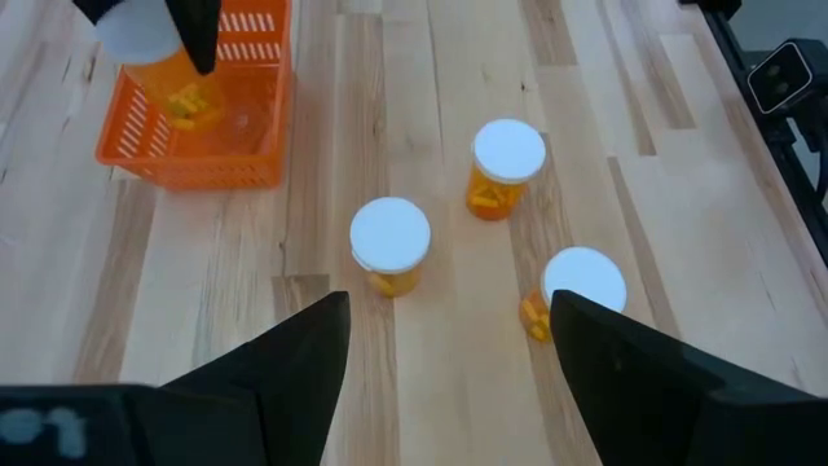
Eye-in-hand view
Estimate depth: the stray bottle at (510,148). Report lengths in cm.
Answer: 26.0 centimeters
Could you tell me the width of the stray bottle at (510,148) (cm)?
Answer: 3.7 centimeters
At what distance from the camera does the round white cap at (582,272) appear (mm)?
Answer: 228 millimeters
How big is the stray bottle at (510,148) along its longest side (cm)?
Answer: 7.2 centimeters
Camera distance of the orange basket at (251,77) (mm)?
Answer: 360 millimeters
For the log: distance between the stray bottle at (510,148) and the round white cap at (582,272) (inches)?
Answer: 3.4 inches
